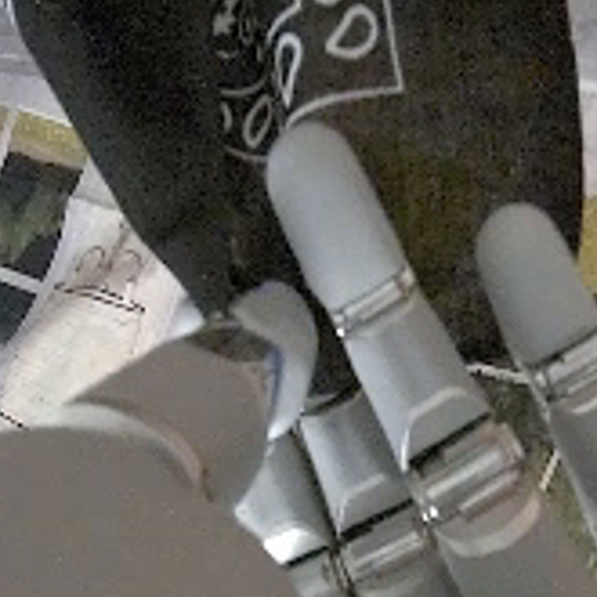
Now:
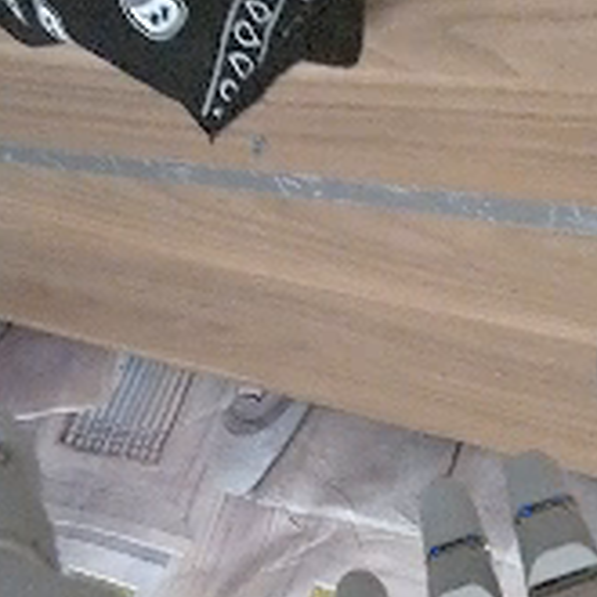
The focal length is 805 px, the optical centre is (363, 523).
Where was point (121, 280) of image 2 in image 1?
out of view
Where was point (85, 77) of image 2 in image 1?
out of view
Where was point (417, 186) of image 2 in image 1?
out of view
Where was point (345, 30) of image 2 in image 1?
out of view
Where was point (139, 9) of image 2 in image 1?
out of view
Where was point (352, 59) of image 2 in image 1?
out of view
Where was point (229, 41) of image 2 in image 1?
out of view
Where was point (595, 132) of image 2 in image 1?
out of view
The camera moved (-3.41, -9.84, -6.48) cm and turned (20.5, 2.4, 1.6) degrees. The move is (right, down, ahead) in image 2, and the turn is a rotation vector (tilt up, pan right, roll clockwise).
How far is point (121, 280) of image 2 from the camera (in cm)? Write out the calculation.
In image 1: out of view, so can't triangulate
Estimated depth: about 72.3 cm
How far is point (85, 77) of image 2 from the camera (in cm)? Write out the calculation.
In image 1: out of view, so can't triangulate
Estimated depth: about 51.4 cm
